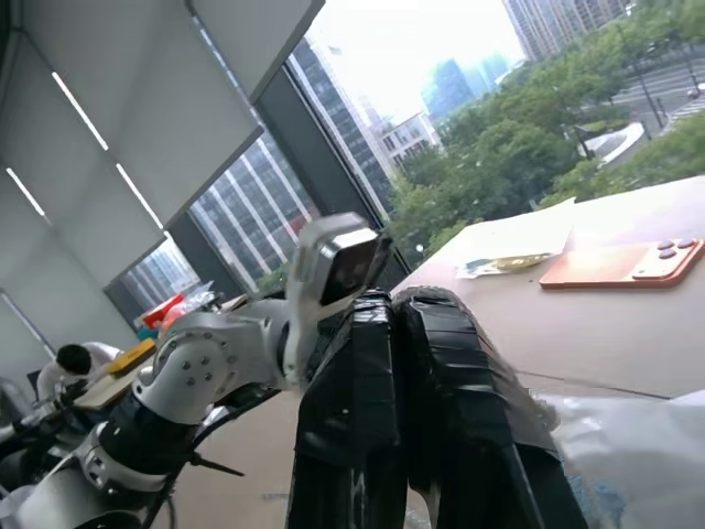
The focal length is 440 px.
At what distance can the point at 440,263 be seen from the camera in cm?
81.3

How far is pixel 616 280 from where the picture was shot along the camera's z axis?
467 millimetres

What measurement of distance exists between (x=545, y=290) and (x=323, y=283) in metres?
0.415

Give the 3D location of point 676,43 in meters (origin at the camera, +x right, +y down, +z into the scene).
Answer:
(0.683, -0.459, 0.888)

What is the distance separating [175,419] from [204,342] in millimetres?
53

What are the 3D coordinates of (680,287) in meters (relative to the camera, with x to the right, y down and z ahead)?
(0.318, 0.021, 0.409)

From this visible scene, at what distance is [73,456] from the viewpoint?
0.956 ft

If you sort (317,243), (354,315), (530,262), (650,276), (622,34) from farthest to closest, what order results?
(622,34), (530,262), (650,276), (317,243), (354,315)

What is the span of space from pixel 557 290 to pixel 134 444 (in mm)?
478

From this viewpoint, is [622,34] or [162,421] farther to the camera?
[622,34]

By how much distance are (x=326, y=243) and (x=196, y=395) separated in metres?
0.134

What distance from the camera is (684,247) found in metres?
0.441

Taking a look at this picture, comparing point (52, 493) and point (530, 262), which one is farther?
point (530, 262)

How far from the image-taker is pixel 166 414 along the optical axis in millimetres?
272

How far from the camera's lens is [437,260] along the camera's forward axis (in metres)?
0.833

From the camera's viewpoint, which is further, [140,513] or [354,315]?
[140,513]

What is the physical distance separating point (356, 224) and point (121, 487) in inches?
8.77

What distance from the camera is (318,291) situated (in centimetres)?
23.1

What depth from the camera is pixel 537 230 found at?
2.158ft

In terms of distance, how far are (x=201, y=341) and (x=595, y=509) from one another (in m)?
0.258

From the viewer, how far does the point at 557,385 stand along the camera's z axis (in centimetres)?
37.6

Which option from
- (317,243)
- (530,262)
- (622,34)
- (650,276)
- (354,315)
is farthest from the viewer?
(622,34)

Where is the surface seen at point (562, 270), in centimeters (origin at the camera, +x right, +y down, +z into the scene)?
(27.5, 0.7, 55.0)
